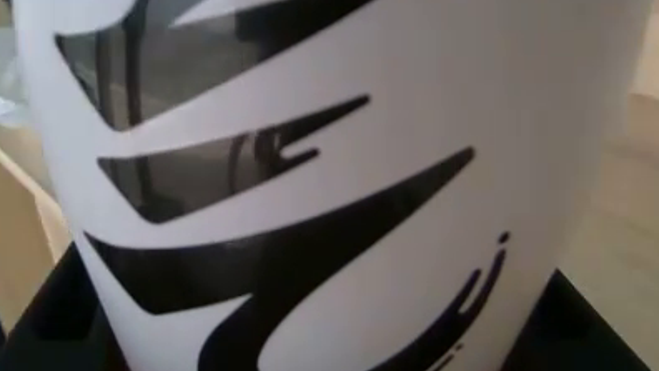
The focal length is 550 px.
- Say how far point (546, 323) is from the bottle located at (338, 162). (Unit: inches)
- 2.1 in
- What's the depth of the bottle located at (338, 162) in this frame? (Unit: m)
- 0.053 m
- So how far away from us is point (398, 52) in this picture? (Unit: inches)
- 1.9 in
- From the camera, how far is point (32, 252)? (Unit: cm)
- 130.4 cm
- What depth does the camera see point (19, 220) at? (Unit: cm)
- 125.8 cm
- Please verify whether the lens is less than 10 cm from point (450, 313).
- yes
